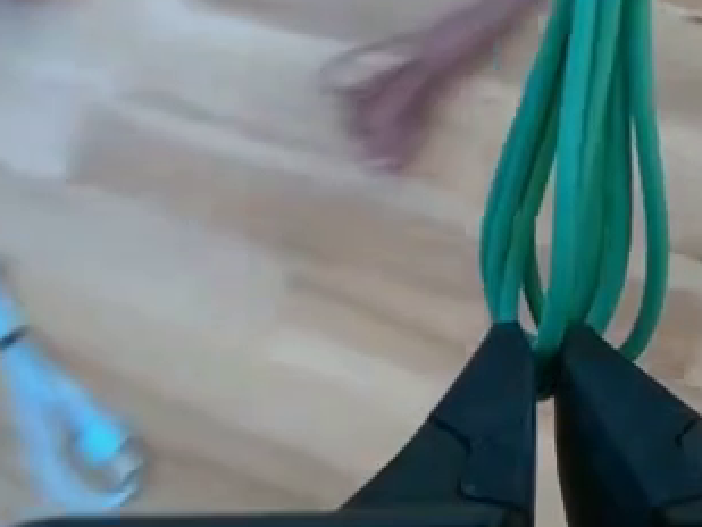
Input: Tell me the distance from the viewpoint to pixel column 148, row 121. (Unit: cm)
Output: 35.2 cm
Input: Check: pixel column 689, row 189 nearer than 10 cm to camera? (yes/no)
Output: no
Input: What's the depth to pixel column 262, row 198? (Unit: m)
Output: 0.333 m
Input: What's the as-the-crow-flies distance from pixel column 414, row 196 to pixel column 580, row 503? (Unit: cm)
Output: 23.2 cm
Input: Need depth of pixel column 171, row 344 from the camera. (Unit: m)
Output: 0.357 m
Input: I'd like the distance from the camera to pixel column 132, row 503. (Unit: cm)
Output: 37.2 cm
